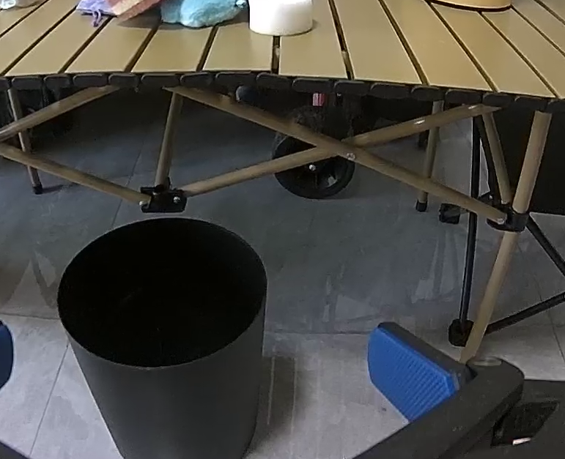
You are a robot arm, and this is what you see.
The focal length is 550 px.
Okay, the point at (538, 36) versus the point at (431, 214): which one's closer to the camera?
point at (538, 36)

Which is further into the scene, the point at (546, 21) or the point at (149, 97)?
point at (149, 97)

Who is nearer to the camera, the point at (484, 304) or the point at (405, 129)?
point at (405, 129)

From the camera, how far is the point at (61, 75)? I need it in centimeters. Number only.
41

Please give distance of the point at (149, 97) from the point at (546, 21). I need it in centimeters. Number only.
114

